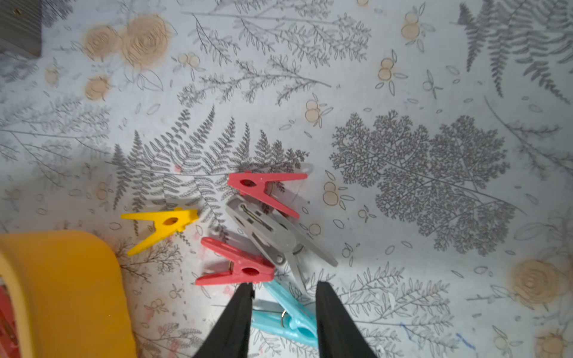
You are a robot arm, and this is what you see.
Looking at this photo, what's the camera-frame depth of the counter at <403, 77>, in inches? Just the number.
5.9
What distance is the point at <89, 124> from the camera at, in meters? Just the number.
0.169
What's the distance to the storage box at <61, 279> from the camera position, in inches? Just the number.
4.4
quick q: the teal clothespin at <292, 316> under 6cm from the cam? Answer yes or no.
no
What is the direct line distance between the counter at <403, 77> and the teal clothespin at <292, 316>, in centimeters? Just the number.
17.7
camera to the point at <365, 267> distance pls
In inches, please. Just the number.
5.6
